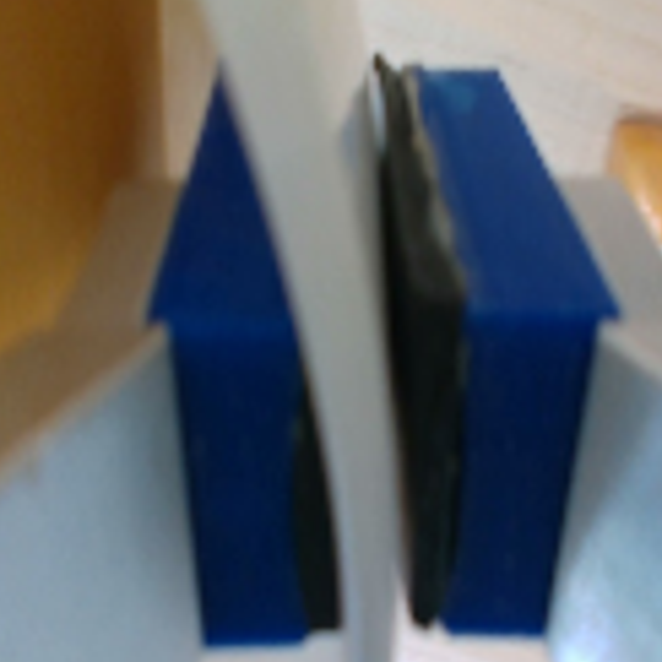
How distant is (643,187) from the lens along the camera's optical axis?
0.919ft

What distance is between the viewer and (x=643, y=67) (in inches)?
10.70

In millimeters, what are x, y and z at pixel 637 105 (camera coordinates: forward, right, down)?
(275, 125, -69)

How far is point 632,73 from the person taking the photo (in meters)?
0.273

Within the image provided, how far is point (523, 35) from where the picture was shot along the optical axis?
26.8 cm

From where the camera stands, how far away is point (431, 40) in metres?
0.269

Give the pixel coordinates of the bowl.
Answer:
[312,230]

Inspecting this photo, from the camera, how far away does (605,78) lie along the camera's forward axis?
0.897 feet

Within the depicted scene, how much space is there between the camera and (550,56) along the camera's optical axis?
0.270 metres

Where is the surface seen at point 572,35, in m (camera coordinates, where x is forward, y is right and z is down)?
(0.269, 0.096, -0.088)

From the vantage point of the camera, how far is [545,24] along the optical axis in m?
0.268
